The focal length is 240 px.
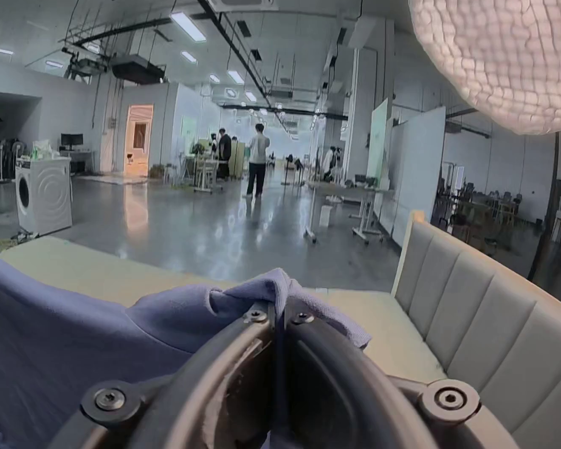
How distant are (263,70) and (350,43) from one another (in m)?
3.863

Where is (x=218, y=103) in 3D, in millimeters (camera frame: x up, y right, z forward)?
(3777, -1972, 6824)

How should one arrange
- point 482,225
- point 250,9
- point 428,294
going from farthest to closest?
point 482,225
point 250,9
point 428,294

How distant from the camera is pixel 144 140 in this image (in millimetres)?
6354

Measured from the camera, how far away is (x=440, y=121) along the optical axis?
6.559ft

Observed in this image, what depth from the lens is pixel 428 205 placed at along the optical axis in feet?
7.519

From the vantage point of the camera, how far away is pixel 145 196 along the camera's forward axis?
4297mm

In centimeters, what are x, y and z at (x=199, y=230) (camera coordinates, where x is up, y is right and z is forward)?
(-9.6, -104.2, 301.8)

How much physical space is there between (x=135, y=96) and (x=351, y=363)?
834.7 cm

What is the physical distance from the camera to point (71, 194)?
85.84 inches

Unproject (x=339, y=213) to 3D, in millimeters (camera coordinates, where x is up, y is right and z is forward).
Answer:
(203, 1197, 4801)

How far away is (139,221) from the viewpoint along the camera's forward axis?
2.958 m

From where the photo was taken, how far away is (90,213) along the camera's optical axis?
290.0cm

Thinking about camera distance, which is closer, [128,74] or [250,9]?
[250,9]

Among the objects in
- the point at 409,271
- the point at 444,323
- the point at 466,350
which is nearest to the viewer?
the point at 466,350

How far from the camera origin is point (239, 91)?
6701mm

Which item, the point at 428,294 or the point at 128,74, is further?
the point at 128,74

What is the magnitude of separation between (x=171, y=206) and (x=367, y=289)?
3.406 metres

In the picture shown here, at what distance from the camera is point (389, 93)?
4882mm

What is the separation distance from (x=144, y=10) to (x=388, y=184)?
6.600 meters

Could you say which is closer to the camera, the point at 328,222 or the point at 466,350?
the point at 466,350

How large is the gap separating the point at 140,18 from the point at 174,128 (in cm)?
325.5

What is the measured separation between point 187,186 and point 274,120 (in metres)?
3.200
